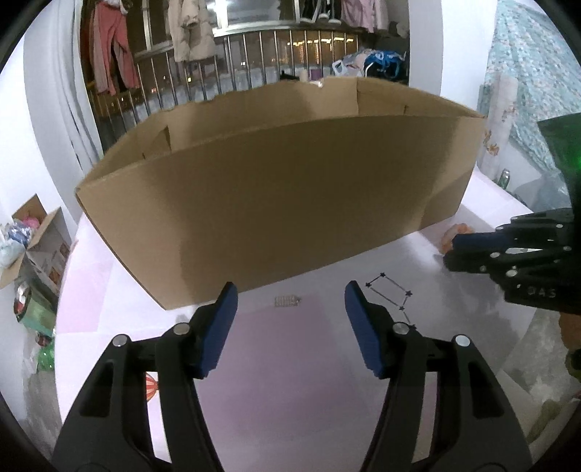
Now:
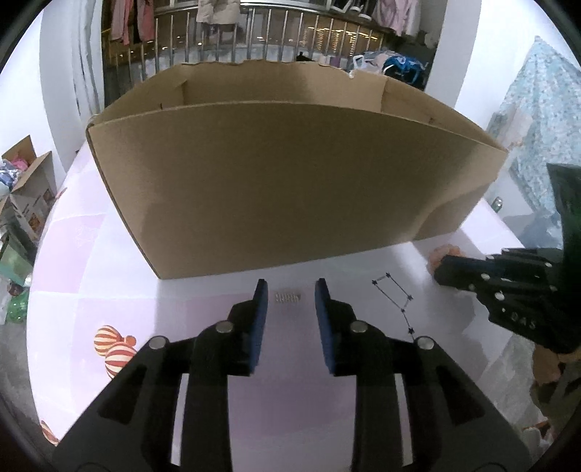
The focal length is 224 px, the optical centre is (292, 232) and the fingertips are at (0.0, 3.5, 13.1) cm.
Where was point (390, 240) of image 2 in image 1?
[395, 234]
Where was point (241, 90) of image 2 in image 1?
[217, 125]
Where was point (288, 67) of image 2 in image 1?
[257, 92]
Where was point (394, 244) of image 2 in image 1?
[401, 236]
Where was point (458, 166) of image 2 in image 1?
[443, 147]
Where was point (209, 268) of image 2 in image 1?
[209, 294]
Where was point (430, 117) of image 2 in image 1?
[404, 106]
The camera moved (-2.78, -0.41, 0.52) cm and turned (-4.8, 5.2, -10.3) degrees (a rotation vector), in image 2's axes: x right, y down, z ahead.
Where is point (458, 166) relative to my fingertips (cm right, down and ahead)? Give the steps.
In image 1: (443, 147)
Lens distortion: too large to triangulate
Estimated depth ≈ 12.2 cm
Right of the camera ≈ 11.8 cm
Down from the camera ≈ -4.7 cm
From the fingertips = (right, down, depth) - fingertips = (11.8, -4.7, 12.2) - (0.0, 3.5, 13.1) = (11.8, -8.2, -0.9) cm
Between the fingers? no
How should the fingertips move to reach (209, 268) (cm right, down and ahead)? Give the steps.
In image 1: (209, 294)
Lens distortion: too large to triangulate
Estimated depth ≈ 14.5 cm
Right of the camera ≈ -5.7 cm
Down from the camera ≈ 2.5 cm
From the fingertips = (right, down, depth) - fingertips = (-5.7, 2.5, 14.5) - (0.0, 3.5, 13.1) = (-5.7, -1.0, 1.4) cm
Between the fingers? no
